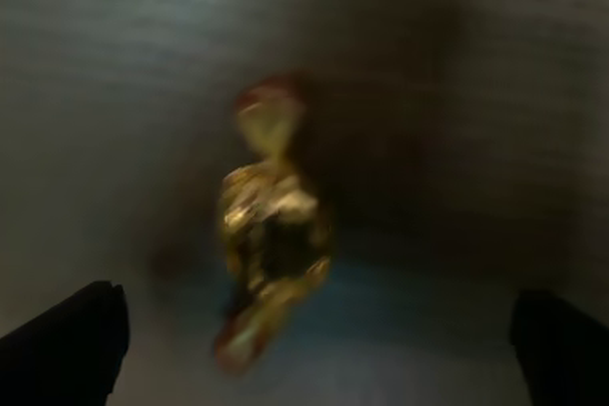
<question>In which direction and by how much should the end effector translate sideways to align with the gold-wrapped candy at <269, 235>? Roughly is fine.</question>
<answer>1 cm left, approximately.</answer>
